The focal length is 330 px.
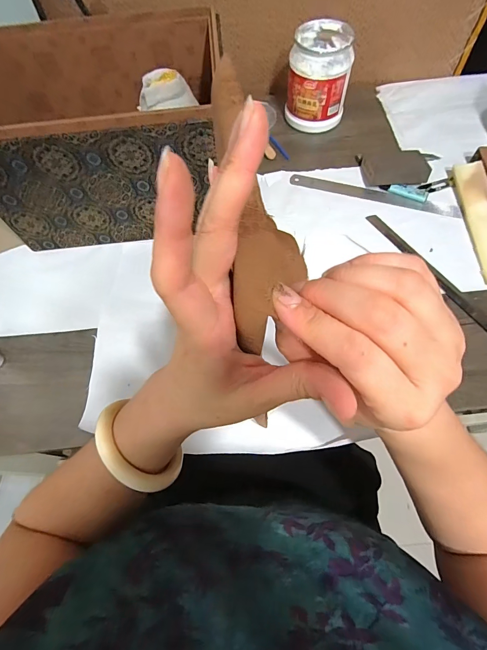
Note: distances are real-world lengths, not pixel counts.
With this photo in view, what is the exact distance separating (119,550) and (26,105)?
68.7 centimetres

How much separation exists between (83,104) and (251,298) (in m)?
0.649

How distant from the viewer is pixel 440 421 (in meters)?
0.232

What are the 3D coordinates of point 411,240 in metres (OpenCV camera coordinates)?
(0.273, -0.137, 0.540)

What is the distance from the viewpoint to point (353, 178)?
0.605 metres

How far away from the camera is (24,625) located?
17.5cm

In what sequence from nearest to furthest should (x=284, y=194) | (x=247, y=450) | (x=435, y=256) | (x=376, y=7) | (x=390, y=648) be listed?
(x=390, y=648) < (x=247, y=450) < (x=435, y=256) < (x=284, y=194) < (x=376, y=7)

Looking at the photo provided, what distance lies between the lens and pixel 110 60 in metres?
0.542

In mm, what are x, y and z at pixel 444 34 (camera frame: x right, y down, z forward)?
(403, -585, 667)

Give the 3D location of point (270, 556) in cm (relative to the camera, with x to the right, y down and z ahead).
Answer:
(1.9, 16.5, 23.7)

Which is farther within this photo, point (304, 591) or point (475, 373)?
point (475, 373)

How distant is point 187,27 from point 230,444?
62.5 cm

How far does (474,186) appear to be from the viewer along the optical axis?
0.560 metres

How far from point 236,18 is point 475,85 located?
1.718ft

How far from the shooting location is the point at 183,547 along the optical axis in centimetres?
22.7

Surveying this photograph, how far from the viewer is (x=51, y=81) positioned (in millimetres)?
549

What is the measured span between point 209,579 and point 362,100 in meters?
0.854

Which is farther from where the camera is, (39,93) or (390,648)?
(39,93)

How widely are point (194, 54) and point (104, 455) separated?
62.0cm

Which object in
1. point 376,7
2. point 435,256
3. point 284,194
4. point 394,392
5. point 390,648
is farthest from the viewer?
point 376,7

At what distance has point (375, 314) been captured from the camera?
0.132 metres

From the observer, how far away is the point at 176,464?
0.898 feet

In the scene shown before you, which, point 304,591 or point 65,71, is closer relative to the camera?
point 304,591
